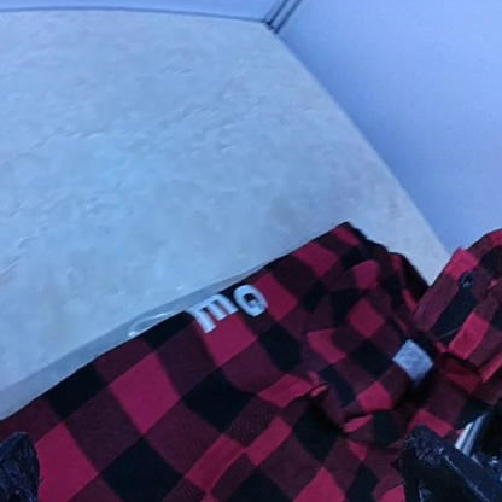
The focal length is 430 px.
1. Give the along-axis distance from the fingertip plane to the flannel. In inches, please.
~5.1 in
2. What's the approach distance from the fingertips to the small white label @ (412,357)? In inches, please.
~9.7 in
3. Operator check: the flannel left or right of TCP?
right
4. Horizontally speaking, is the small white label @ (412,357) right of the tool tip? Write 1 for yes and 0 for no.
1
